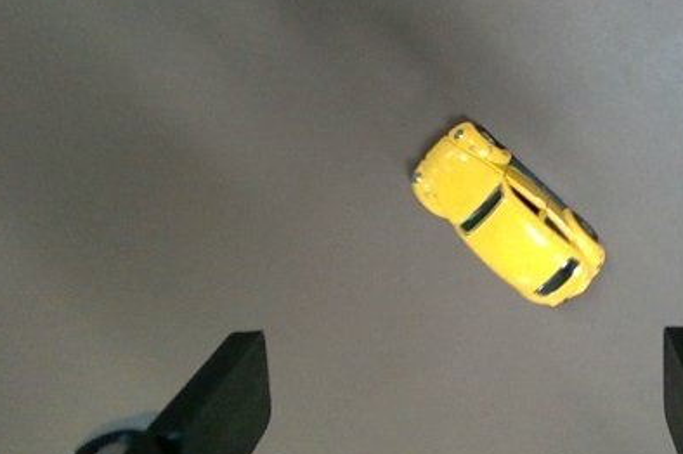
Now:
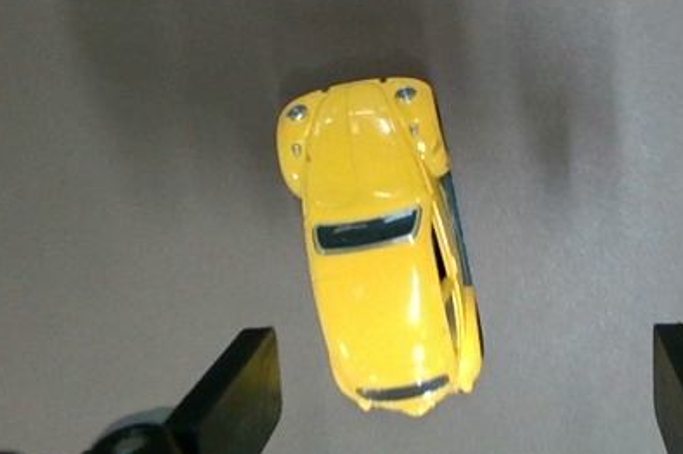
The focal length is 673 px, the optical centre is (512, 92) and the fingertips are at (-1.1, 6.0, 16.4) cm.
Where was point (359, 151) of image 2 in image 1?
[456, 176]
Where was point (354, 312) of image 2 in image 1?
[508, 254]
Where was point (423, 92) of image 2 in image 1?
[468, 128]
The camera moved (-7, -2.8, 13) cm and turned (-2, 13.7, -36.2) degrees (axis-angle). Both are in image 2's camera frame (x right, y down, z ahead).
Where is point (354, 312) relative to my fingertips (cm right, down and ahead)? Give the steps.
Same point in image 1: (508, 254)
Lens distortion: small
With the camera's turn undone = (508, 254) rotated by (2, -13.7, 36.2) degrees = (262, 152)
Parallax in y = 152 - 312 = -160 px
Pixels from centre = 152 - 92 = 60 px
Depth = (focal length * move down - pixels from centre * move ahead) / parallax = (673 * (-2.8) - 60 * 13) / (-160) = (-1884.4 - 780) / (-160) = -2664.4 / (-160) = 16.7 cm
Right of the camera = (x - centre x) * depth / focal length = (354 - 512) * 16.7 / 673 = -3.9 cm
Down from the camera = (y - centre y) * depth / focal length = (312 - 92) * 16.7 / 673 = 5.5 cm
Offset = (right, down, depth) - fingertips = (-3.9, 5.5, 16.7) - (-1.1, 6.0, 16.4) = (-2.8, -0.5, 0.3) cm
Would the fingertips close on that exact spot? maybe
